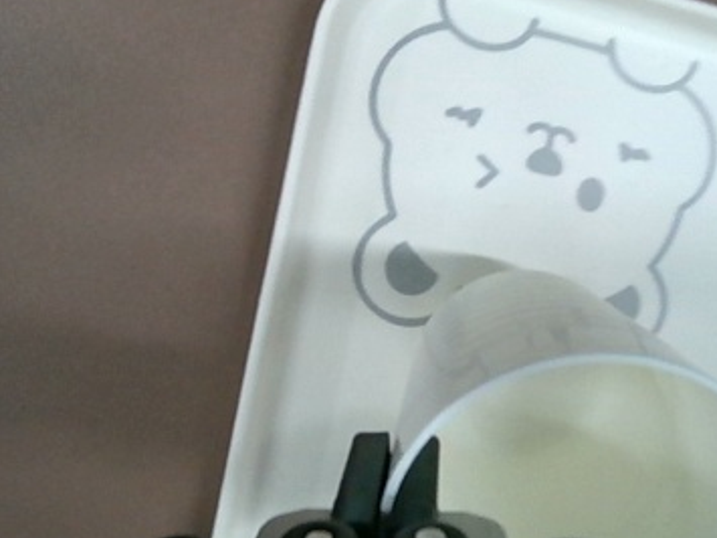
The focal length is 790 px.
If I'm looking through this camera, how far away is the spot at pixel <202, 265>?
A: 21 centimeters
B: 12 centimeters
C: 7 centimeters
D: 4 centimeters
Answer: A: 21 centimeters
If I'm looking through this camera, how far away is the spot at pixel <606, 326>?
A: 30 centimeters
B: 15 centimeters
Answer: B: 15 centimeters
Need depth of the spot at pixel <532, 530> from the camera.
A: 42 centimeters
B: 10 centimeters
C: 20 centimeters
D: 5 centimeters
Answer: C: 20 centimeters
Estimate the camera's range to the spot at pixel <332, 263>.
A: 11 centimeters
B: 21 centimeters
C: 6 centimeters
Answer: B: 21 centimeters
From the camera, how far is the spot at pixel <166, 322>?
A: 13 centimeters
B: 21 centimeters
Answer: B: 21 centimeters
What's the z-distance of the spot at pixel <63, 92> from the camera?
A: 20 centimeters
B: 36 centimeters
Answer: A: 20 centimeters
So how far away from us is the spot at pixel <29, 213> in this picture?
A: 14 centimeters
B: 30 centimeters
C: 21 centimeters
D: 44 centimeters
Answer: C: 21 centimeters
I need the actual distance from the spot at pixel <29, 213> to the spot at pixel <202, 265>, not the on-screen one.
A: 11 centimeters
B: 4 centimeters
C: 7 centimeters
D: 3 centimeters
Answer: B: 4 centimeters
